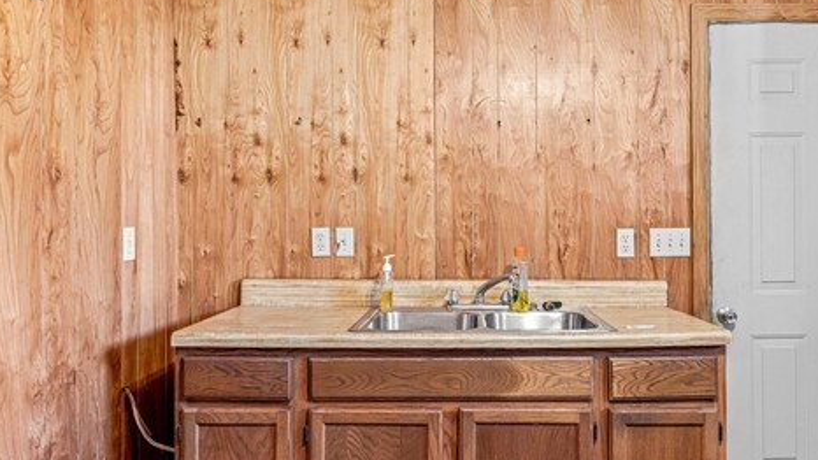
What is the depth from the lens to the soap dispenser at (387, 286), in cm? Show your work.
Opposite edges: (386, 254), (385, 311)
Physical size across the view ≈ 21.7 cm
Size in pixels = sqrt((386 - 385)^2 + (311 - 254)^2) = 57 px
Focal length ≈ 710 px
Distance from the camera = focal length * physical size / size in pixels = 710 * 21.7 / 57 = 270.3 cm
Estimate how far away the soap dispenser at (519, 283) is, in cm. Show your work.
Opposite edges: (520, 245), (519, 312)
Physical size across the view ≈ 25.0 cm
Size in pixels = sqrt((520 - 519)^2 + (312 - 245)^2) = 67 px
Distance from the camera = focal length * physical size / size in pixels = 710 * 25.0 / 67 = 264.9 cm
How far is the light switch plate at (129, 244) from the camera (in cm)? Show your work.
Opposite edges: (129, 225), (128, 262)
Physical size across the view ≈ 12.3 cm
Size in pixels = sqrt((129 - 128)^2 + (262 - 225)^2) = 37 px
Distance from the camera = focal length * physical size / size in pixels = 710 * 12.3 / 37 = 236.0 cm
